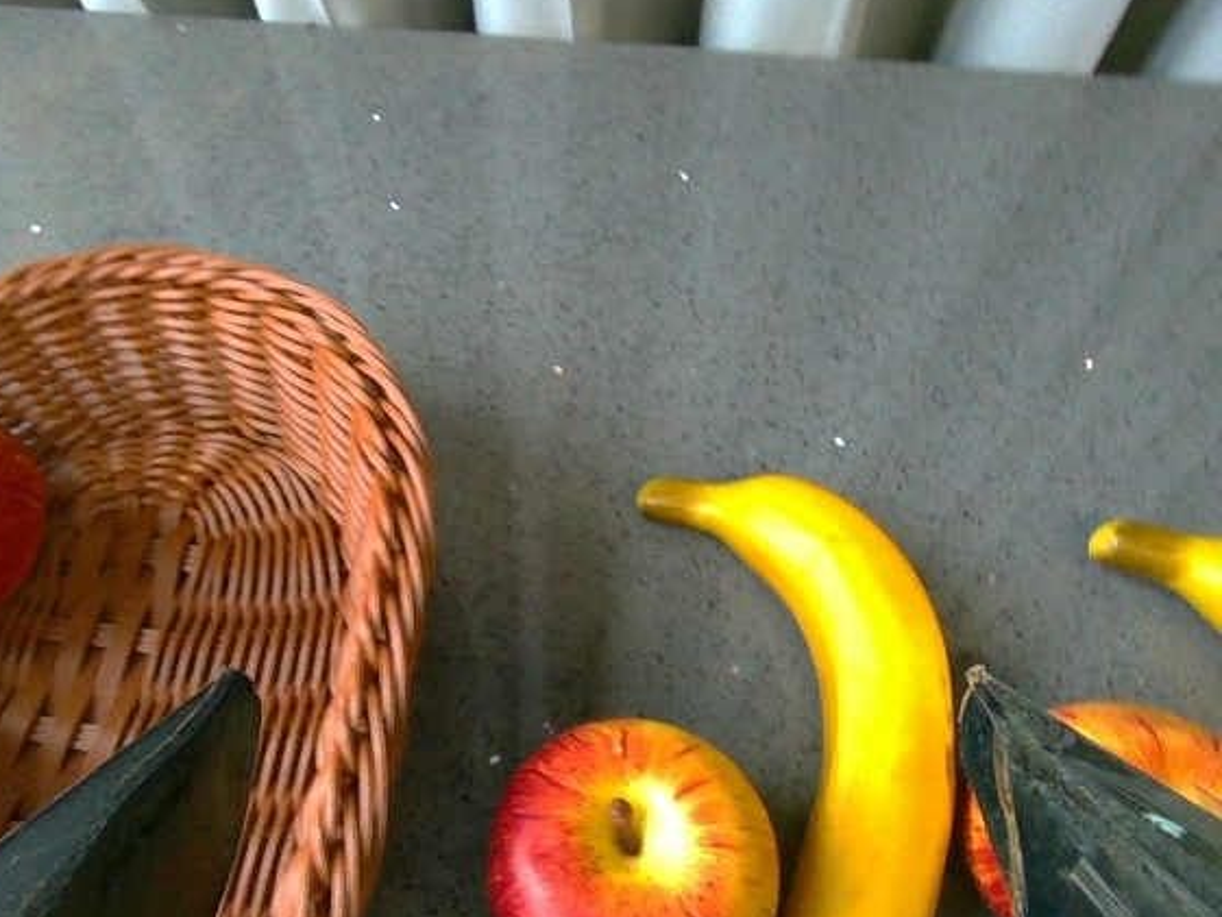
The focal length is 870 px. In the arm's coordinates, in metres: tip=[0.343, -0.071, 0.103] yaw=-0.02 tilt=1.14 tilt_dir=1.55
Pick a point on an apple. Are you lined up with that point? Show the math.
Apple: pixel (634, 872)
Where the gripper would land if lowered straight down: (548, 912)
Error right in the picture ~ 0.021 m
Error up in the picture ~ 0.009 m
Picture right, in the arm's axes = (cos(yaw), sin(yaw)) = (cos(-0.02), sin(-0.02)) = (1.000, -0.020)
Picture up, in the arm's axes = (-sin(yaw), cos(yaw)) = (0.020, 1.000)
Move = error right * picture right + error up * picture up = 0.021 * (1.000, -0.020) + 0.009 * (0.020, 1.000) = (0.021, 0.009) m
New position = tip + move = (0.343, -0.071) + (0.021, 0.009) = (0.364, -0.062) m
Distance to move = sqrt(0.021**2 + 0.009**2) = 0.023 m
Lined up (within 0.02 m)? 0.023 >= 0.02, so no
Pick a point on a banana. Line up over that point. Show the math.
Banana: pixel (865, 887)
Where the gripper would land if lowered straight down: (548, 912)
Error right in the picture ~ 0.083 m
Error up in the picture ~ 0.012 m
Picture right, in the arm's axes = (cos(yaw), sin(yaw)) = (cos(-0.02), sin(-0.02)) = (1.000, -0.020)
Picture up, in the arm's axes = (-sin(yaw), cos(yaw)) = (0.020, 1.000)
Move = error right * picture right + error up * picture up = 0.083 * (1.000, -0.020) + 0.012 * (0.020, 1.000) = (0.083, 0.010) m
New position = tip + move = (0.343, -0.071) + (0.083, 0.010) = (0.426, -0.061) m
Distance to move = sqrt(0.083**2 + 0.010**2) = 0.084 m
Lined up before moving (within 0.02 m)? 0.084 >= 0.02, so no
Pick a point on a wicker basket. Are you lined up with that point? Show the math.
Wicker basket: pixel (223, 432)
Where the gripper would land if lowered straight down: (548, 912)
Error right in the picture ~ -0.124 m
Error up in the picture ~ 0.180 m
Picture right, in the arm's axes = (cos(yaw), sin(yaw)) = (cos(-0.02), sin(-0.02)) = (1.000, -0.020)
Picture up, in the arm's axes = (-sin(yaw), cos(yaw)) = (0.020, 1.000)
Move = error right * picture right + error up * picture up = -0.124 * (1.000, -0.020) + 0.180 * (0.020, 1.000) = (-0.120, 0.182) m
New position = tip + move = (0.343, -0.071) + (-0.120, 0.182) = (0.223, 0.111) m
Distance to move = sqrt((-0.120)**2 + 0.182**2) = 0.218 m
Lined up (within 0.02 m)? 0.218 >= 0.02, so no
